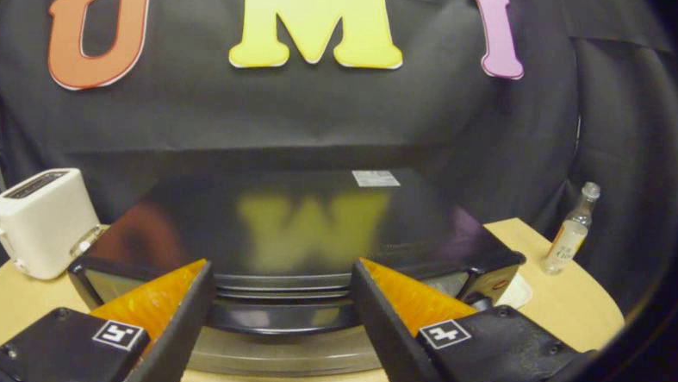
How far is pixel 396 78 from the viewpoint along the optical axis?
51.5cm

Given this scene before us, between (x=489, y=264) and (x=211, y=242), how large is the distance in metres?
0.204

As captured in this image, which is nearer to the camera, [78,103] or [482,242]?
[482,242]

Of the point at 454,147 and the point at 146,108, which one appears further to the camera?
the point at 454,147

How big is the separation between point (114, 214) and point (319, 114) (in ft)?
1.696

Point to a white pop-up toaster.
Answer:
(42,222)

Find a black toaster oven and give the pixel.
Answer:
(294, 222)

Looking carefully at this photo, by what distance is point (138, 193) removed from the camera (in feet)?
1.530

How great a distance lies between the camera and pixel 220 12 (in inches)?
15.32

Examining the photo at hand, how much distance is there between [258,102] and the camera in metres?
0.471

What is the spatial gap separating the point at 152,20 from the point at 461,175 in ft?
2.615

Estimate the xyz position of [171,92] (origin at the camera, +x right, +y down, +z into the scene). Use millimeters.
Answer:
(-310, -208, 418)

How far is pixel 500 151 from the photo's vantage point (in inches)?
25.03

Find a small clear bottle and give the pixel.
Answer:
(572, 232)

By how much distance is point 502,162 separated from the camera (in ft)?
2.133

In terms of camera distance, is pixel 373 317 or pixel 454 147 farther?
pixel 454 147

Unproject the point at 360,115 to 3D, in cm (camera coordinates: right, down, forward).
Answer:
(4.6, -16.7, 52.4)

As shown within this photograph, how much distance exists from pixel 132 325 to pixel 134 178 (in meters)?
0.526

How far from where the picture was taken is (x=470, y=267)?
6.80 inches

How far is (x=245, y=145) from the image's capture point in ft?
1.609
